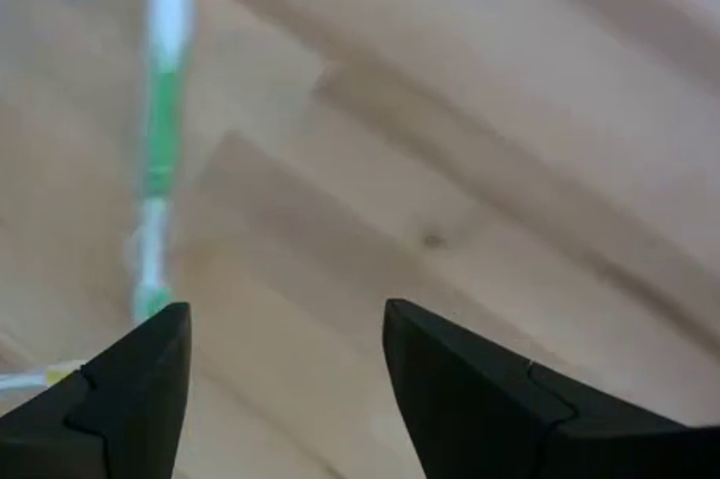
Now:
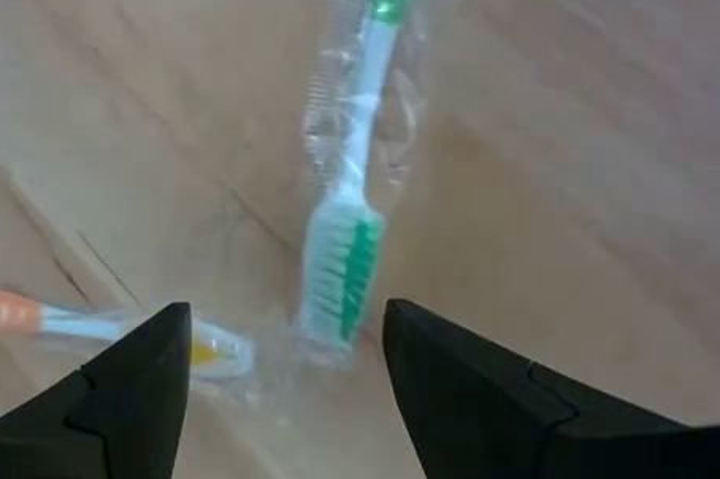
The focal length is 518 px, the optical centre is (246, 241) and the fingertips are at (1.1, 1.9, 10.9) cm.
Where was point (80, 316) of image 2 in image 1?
[9, 375]
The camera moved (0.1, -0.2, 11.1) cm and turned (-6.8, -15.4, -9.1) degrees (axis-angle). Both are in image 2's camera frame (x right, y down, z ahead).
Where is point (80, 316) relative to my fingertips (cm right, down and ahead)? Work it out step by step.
In image 1: (9, 375)
Lens distortion: small
Corrected for the turn = (9, 375) rotated by (6.8, 15.4, 9.1) degrees = (153, 278)
Shift in x = 153 − 80 = 73 px
Pixels from centre = 153 − 246 = -93 px
Depth = (focal length × move right − pixels from centre × move ahead) / shift = (518 × 0.1 − (-93) × 11.1) / 73 = (51.8 − (-1032.3)) / 73 = 1084.1 / 73 = 14.9 cm
Right of the camera = (x − centre x) × depth / focal length = (80 − 246) × 14.9 / 518 = -4.8 cm
Down from the camera = (y − centre y) × depth / focal length = (316 − 241) × 14.9 / 518 = 2.2 cm
From the fingertips = (right, down, depth) − fingertips = (-4.8, 2.2, 14.9) − (1.1, 1.9, 10.9) = (-5.9, 0.3, 4.0) cm
If I closed now, would that point be between the fingertips? no
